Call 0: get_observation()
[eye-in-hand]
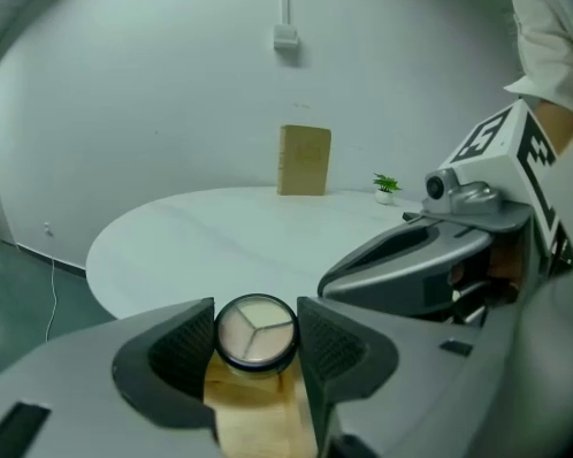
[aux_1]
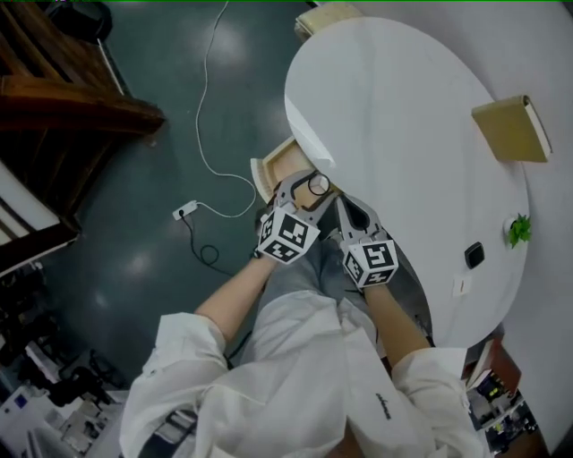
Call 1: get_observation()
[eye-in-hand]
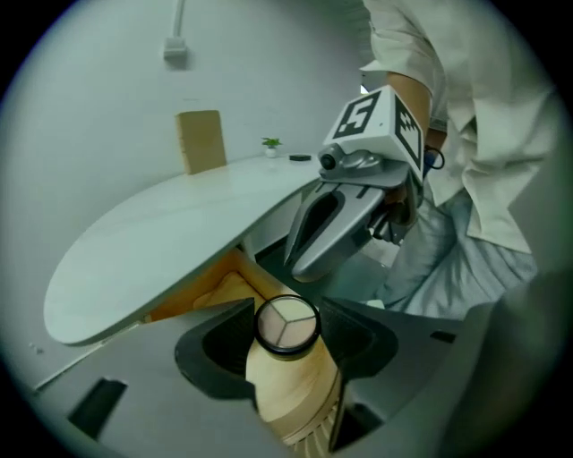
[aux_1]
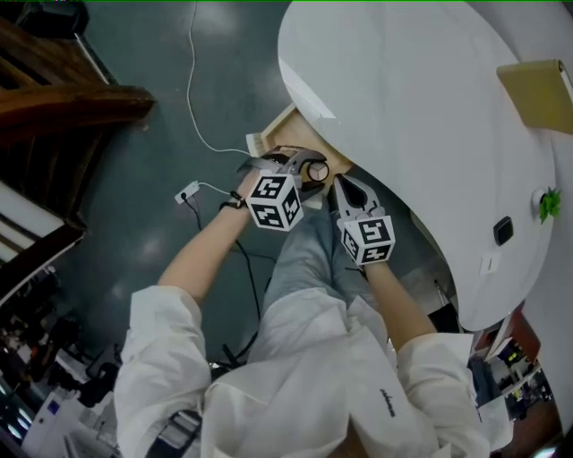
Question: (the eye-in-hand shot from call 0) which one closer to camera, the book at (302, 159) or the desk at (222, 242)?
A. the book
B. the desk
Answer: B.

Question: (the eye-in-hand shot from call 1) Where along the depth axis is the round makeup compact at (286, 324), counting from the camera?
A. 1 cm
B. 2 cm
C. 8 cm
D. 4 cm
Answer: C.

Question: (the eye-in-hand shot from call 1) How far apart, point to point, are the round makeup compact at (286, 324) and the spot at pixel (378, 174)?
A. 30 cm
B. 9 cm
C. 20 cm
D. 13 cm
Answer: D.

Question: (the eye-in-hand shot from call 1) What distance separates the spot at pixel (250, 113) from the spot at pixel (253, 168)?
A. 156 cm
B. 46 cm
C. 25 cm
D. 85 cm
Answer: B.

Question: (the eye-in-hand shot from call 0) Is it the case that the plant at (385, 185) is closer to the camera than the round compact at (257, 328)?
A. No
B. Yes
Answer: A.

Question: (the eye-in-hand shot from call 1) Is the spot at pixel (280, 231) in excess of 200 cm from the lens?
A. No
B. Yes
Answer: A.

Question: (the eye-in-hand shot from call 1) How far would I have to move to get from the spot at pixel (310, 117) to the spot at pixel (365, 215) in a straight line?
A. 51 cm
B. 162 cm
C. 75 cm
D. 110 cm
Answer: D.

